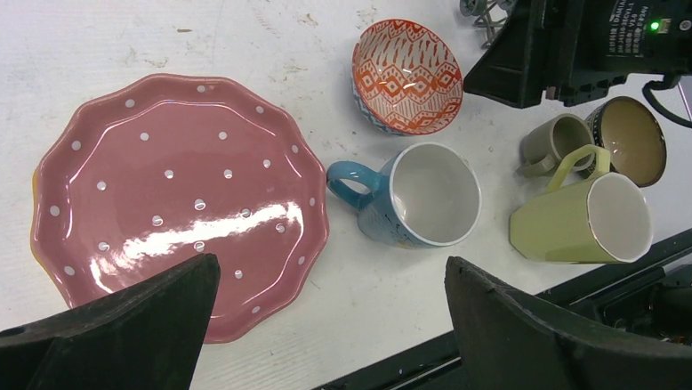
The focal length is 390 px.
**Question:** Would pushing the small olive mug located at <551, 142> to the left, as seen from the camera, move it toward the light-blue mug located at <423, 196>?
**Answer:** yes

**Question:** Suppose a fan blew on the pink white-dotted scalloped plate located at <177, 199> from the side that faces the centre of the picture. Which way would it get pushed, right or left?
**Answer:** left

**Question:** Turning the camera which way, left or right, would fail to move the small olive mug located at <551, 142> toward the centre of the frame?
**Answer:** left

**Question:** Which way, right or left, should the pink white-dotted scalloped plate located at <177, 199> be pushed, as seen from the camera, to bring it to the middle of the picture?
**Answer:** right

